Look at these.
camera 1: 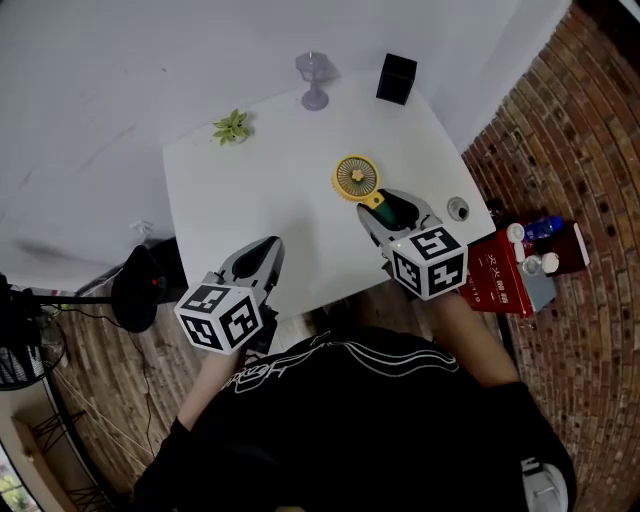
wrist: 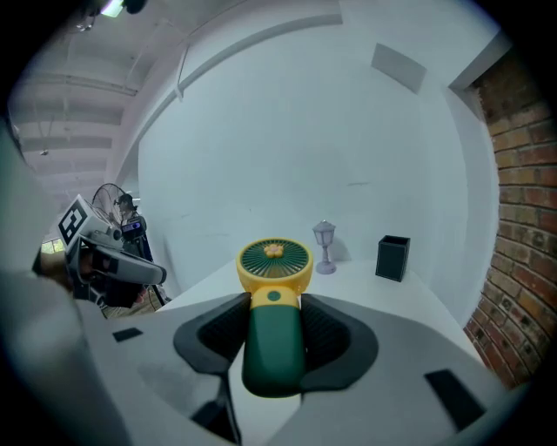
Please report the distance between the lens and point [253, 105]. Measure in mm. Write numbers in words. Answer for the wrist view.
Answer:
four hundred ninety-eight millimetres
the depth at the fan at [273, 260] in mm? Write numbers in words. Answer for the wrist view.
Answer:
one hundred seventeen millimetres
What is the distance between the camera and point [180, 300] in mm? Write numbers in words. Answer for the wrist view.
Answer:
three hundred fifty-three millimetres
